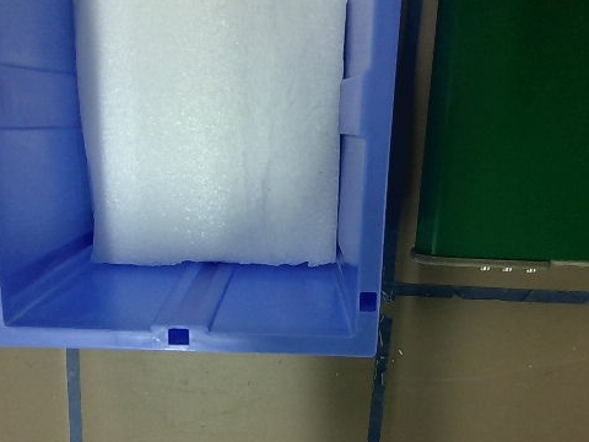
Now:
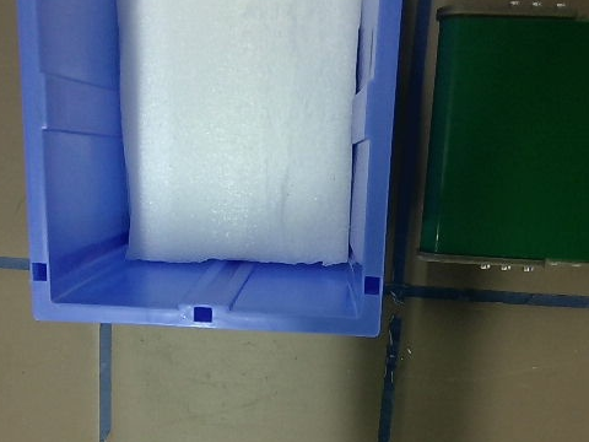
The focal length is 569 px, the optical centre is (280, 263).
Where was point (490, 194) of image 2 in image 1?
[492, 191]
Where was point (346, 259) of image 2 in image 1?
[334, 259]
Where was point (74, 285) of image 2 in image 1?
[30, 302]
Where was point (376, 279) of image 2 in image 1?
[373, 294]
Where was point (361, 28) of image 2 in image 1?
[349, 3]
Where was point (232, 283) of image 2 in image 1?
[210, 292]
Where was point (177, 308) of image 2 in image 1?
[149, 330]
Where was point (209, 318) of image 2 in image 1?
[185, 340]
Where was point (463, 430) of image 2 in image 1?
[456, 431]
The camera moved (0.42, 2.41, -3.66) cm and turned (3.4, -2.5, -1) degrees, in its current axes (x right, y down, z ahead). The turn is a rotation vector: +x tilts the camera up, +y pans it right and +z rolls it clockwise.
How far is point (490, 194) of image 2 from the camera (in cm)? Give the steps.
Match in image 1: (492, 191)
Lens distortion: small
Without the rotation = (492, 191) rotated by (-3.4, 2.5, 1) degrees = (520, 228)
Parallax in y = 228 - 194 = 34 px
Pixels from centre = 228 - 263 = -35 px
Depth = (focal length * move down - pixels from centre * move ahead) / parallax = (569 * 2.41 - (-35) * (-3.66)) / 34 = (1371.29 - 128.1) / 34 = 1243.19 / 34 = 36.6 cm
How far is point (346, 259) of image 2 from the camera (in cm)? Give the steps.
Match in image 1: (334, 259)
Lens distortion: small
Without the rotation = (334, 259) rotated by (-3.4, 2.5, 1) degrees = (359, 294)
Parallax in y = 294 - 259 = 35 px
Pixels from centre = 294 - 263 = 31 px
Depth = (focal length * move down - pixels from centre * move ahead) / parallax = (569 * 2.41 - 31 * (-3.66)) / 35 = (1371.29 - (-113.46)) / 35 = 1484.75 / 35 = 42.4 cm
